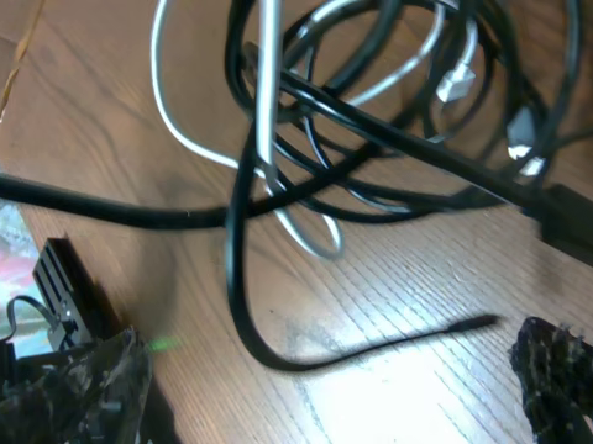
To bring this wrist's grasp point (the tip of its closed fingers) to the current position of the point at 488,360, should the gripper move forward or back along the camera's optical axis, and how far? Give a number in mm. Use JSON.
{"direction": "forward", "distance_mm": 124}

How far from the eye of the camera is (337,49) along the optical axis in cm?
30.3

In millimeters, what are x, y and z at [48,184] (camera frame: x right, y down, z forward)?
(-351, -54, 588)

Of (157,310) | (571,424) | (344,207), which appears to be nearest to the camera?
(571,424)

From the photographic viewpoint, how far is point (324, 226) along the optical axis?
0.295 meters

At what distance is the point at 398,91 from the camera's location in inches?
10.58

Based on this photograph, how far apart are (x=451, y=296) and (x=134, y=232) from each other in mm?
342

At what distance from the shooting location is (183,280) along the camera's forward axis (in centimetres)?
38.7

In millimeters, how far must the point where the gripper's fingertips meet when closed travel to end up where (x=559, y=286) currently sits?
170

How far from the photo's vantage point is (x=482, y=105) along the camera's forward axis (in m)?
0.234

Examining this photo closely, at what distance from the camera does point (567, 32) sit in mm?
210

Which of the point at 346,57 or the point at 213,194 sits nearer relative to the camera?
the point at 346,57

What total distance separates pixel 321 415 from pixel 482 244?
16.2 cm

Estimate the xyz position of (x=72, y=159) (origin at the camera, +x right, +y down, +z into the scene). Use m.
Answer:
(-0.297, -0.083, 0.549)

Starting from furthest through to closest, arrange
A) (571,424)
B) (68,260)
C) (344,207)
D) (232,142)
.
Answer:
(68,260), (232,142), (344,207), (571,424)

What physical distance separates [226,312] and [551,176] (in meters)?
0.262

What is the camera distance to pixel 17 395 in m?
0.067

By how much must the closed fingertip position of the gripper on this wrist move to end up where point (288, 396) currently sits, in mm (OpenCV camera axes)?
(-11, 96, 205)

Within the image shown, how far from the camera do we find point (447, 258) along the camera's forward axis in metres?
0.238

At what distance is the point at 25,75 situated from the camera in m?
0.683

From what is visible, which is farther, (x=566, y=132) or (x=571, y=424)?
(x=566, y=132)

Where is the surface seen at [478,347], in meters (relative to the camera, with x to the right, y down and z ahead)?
(0.105, 0.072, 0.223)

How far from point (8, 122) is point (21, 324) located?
0.413 meters

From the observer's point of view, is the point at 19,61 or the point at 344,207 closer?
the point at 344,207

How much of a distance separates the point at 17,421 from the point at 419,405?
0.228 m

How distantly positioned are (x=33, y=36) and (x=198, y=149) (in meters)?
0.500

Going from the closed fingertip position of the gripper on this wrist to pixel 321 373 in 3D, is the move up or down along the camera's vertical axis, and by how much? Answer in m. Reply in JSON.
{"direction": "down", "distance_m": 0.073}
